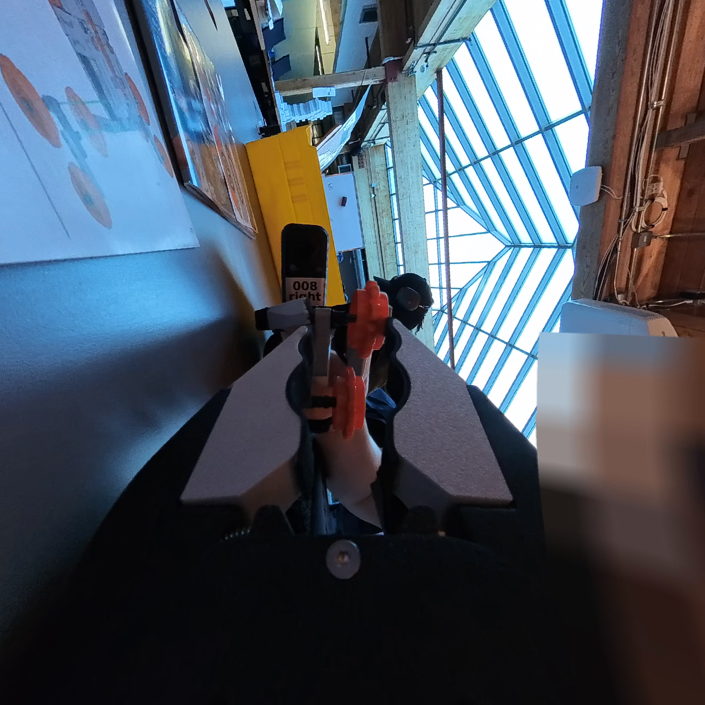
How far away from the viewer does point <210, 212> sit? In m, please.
Roughly 0.205 m from the viewpoint.
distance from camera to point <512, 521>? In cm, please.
It's about 5.9 cm away.
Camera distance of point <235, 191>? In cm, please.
Its depth is about 28.0 cm.
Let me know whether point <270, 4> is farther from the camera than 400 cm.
No.
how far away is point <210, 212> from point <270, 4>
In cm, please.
Around 318.6 cm, point to point.
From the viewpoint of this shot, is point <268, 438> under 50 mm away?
No.
